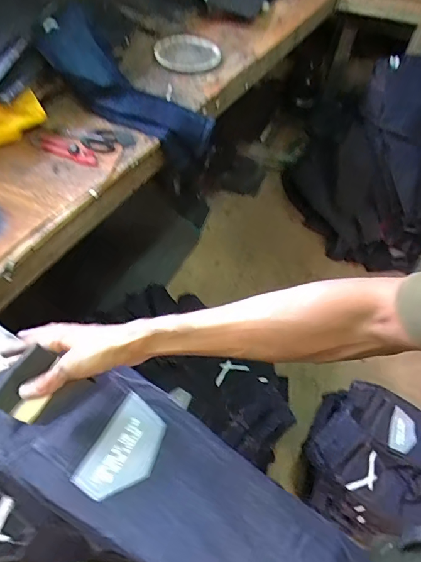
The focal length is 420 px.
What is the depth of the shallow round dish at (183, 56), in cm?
119.4
